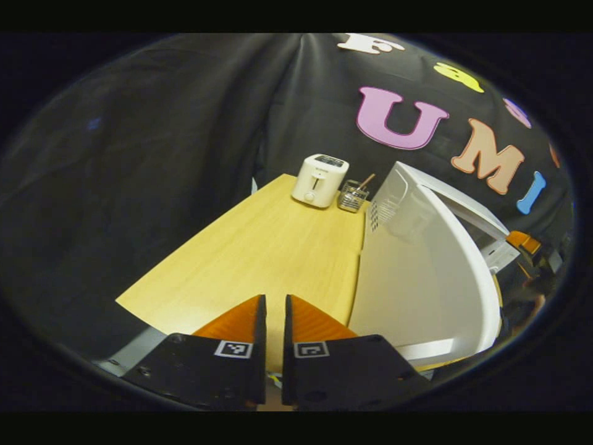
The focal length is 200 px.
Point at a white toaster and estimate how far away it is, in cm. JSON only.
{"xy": [319, 179], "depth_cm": 51.7}
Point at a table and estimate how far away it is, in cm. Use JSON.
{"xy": [254, 247], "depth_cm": 39.9}
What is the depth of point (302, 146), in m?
0.70
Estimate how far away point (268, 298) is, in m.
0.30
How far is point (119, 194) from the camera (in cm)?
33.6
